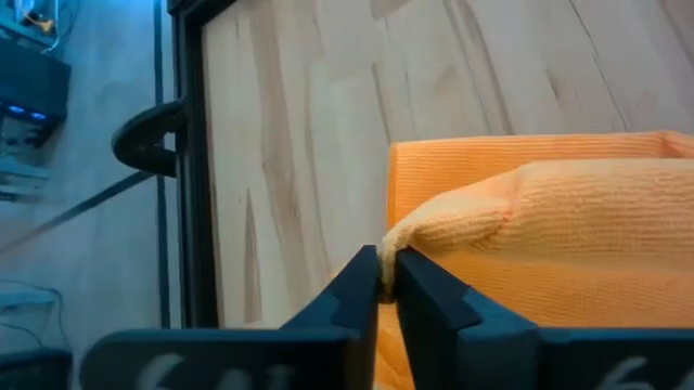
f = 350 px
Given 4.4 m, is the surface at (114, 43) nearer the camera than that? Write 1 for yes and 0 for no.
1
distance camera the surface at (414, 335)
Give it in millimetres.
Approx. 80 mm.
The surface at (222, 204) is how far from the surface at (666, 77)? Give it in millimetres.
Approx. 298 mm.
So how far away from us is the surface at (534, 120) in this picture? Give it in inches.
Approx. 7.3 in.
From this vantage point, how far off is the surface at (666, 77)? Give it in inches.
Approx. 6.3 in.
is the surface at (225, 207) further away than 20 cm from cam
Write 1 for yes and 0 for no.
1
